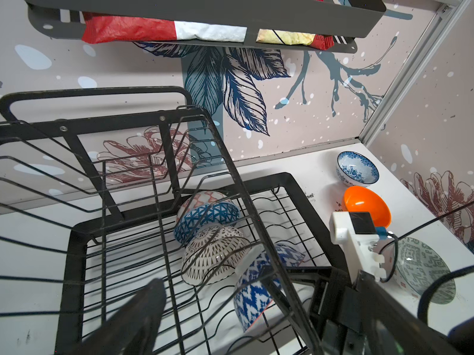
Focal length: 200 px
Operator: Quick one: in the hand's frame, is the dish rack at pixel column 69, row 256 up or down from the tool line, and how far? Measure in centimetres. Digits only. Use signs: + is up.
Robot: -14.4
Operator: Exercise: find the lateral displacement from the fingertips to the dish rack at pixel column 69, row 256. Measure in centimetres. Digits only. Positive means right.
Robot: -27.8
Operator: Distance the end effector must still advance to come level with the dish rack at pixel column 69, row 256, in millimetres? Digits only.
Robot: 145
